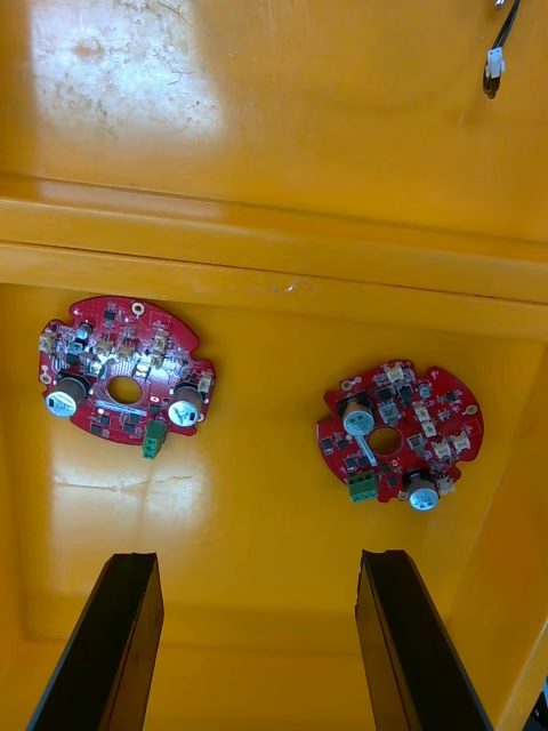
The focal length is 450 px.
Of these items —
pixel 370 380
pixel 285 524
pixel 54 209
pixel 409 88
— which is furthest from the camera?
pixel 285 524

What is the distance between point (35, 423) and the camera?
0.26 meters

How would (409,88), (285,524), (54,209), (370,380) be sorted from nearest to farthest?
(54,209) → (409,88) → (370,380) → (285,524)

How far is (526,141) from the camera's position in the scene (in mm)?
211

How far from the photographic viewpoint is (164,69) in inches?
7.76

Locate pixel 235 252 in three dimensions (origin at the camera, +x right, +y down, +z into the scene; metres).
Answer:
(-0.010, -0.037, 0.163)

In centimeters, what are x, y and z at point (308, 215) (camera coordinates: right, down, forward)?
(2.2, -6.8, 21.8)

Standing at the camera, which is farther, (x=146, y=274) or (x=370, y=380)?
(x=370, y=380)

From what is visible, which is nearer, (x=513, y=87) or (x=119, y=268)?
(x=119, y=268)

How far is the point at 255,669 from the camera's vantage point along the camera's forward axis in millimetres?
317

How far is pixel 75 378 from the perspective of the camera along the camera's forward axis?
23.5 centimetres

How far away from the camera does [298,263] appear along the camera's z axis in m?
0.17

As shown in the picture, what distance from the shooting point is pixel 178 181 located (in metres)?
0.21

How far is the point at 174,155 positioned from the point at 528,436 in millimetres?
246

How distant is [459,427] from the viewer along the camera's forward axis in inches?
9.74

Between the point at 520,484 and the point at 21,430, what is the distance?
0.29m

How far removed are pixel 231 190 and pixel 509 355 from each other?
0.575ft

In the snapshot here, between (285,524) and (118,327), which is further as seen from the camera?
(285,524)

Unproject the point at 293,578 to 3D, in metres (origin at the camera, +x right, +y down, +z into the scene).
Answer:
(0.021, 0.152, 0.303)

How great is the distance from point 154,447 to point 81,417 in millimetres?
46

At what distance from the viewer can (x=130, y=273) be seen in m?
0.16

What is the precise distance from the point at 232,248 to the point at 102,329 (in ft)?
0.32

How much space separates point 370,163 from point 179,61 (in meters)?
0.10
